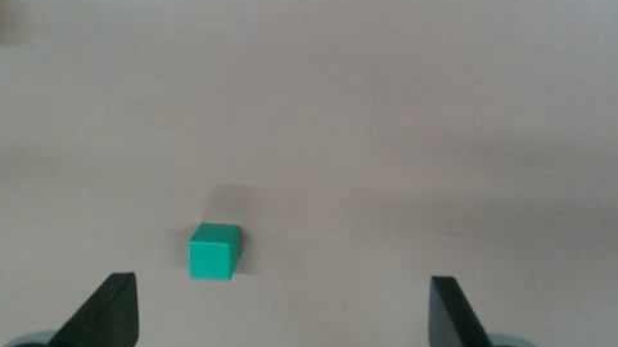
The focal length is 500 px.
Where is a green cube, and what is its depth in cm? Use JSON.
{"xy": [213, 251], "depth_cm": 58.0}
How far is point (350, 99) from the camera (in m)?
0.580
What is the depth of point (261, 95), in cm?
58.4
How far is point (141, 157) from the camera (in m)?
0.608
